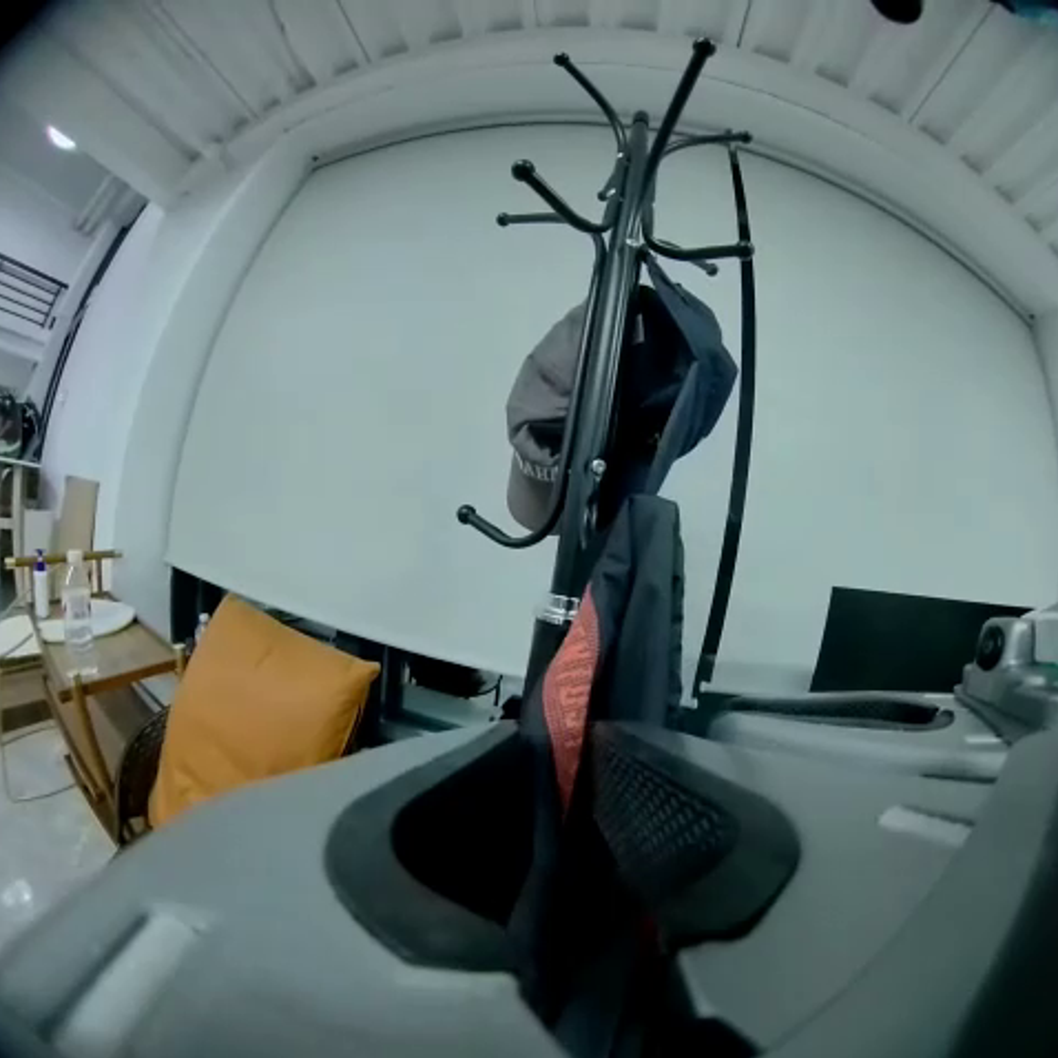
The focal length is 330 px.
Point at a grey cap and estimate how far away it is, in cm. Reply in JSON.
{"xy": [536, 408], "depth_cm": 31.9}
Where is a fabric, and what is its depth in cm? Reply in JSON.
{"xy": [266, 702], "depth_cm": 40.5}
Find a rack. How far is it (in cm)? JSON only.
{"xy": [587, 465], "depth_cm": 26.7}
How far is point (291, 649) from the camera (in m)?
0.48
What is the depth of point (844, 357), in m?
0.62
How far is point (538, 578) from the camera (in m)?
0.67
